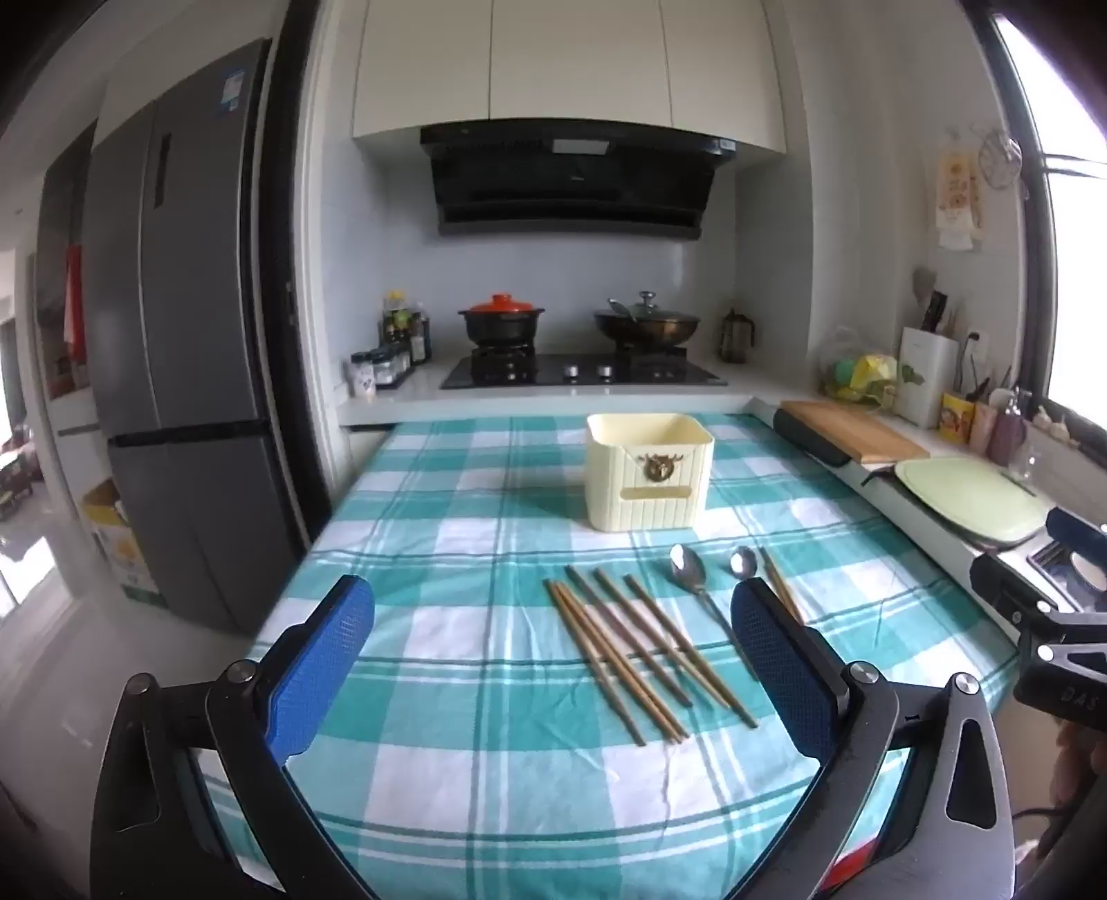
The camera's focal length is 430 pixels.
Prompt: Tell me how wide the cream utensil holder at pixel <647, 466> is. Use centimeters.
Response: 16.6 cm wide.

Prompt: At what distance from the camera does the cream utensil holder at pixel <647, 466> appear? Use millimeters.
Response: It's roughly 527 mm from the lens.

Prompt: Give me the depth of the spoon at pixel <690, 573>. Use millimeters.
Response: Approximately 460 mm.

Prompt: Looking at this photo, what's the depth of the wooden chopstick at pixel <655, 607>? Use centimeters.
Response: 42.2 cm or so.

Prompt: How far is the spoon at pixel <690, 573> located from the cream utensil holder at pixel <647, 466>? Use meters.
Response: My estimate is 0.143 m.

